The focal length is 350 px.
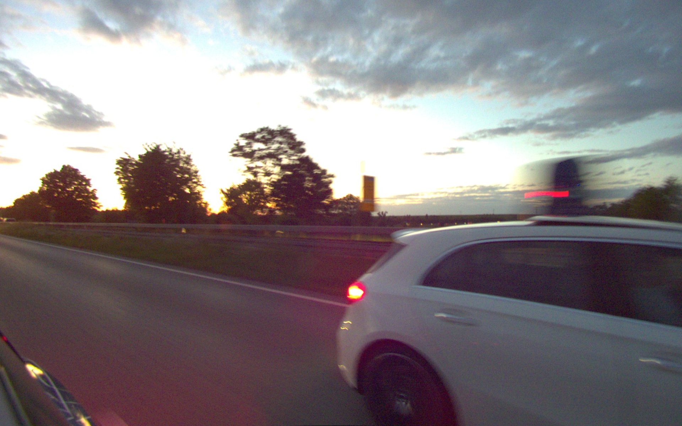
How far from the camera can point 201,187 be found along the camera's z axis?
47012mm

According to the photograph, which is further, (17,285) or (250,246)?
(250,246)

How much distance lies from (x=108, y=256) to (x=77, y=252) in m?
3.05

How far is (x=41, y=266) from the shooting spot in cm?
1145

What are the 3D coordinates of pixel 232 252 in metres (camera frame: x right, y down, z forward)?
(-3.51, 1.36, 12.06)

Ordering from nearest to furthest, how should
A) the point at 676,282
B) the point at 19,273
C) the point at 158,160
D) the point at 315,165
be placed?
the point at 676,282 → the point at 19,273 → the point at 315,165 → the point at 158,160

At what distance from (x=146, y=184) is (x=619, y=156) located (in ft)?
148

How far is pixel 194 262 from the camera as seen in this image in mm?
11250

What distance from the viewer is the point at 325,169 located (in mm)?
29932

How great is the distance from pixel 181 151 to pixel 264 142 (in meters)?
16.8

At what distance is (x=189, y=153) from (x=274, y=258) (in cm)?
4318

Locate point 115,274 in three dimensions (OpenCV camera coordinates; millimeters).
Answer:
(-5813, 1610, 9379)

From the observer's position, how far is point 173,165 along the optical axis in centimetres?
4375

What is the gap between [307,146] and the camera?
34.8 m

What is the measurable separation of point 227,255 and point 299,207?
16.8m

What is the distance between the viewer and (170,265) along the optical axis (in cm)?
1110

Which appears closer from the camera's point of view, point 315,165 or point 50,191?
point 315,165

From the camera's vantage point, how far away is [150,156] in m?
46.8

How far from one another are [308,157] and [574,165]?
2101cm

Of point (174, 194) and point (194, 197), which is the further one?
point (194, 197)

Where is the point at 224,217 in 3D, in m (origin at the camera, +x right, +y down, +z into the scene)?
(-18.79, 0.84, 59.92)

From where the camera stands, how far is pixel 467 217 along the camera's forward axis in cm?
294

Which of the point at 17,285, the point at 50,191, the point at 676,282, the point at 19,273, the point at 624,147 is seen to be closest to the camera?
the point at 676,282
